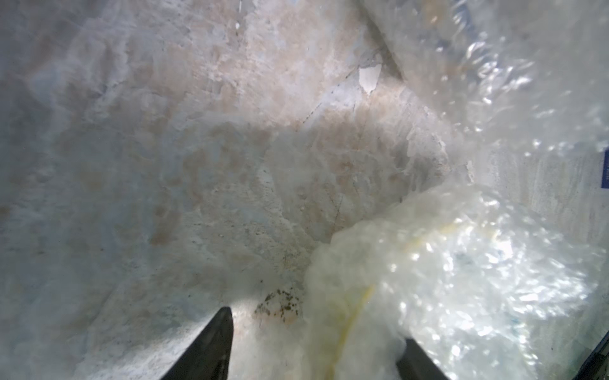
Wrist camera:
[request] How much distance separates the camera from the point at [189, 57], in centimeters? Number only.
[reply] 9.6
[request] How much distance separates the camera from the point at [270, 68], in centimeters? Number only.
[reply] 10.9
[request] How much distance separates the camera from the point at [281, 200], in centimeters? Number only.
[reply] 11.7
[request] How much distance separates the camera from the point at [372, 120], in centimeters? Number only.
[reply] 13.6
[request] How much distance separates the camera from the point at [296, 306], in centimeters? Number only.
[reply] 12.5
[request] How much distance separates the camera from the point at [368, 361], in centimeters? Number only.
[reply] 7.3
